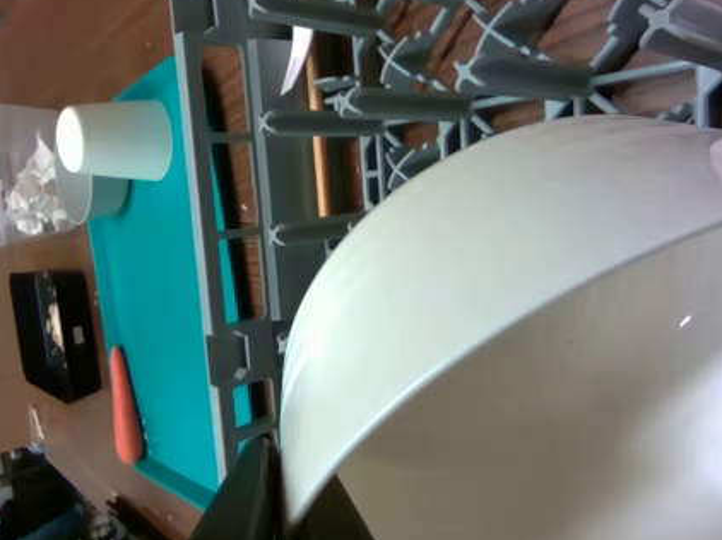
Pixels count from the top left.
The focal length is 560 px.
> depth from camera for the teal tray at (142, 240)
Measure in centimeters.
59.0 centimeters
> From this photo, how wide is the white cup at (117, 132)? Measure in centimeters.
6.5 centimeters
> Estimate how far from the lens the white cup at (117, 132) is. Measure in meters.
0.472 meters
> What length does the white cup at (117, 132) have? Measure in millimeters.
100 millimeters
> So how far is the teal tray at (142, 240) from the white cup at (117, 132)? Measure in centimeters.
14.6 centimeters
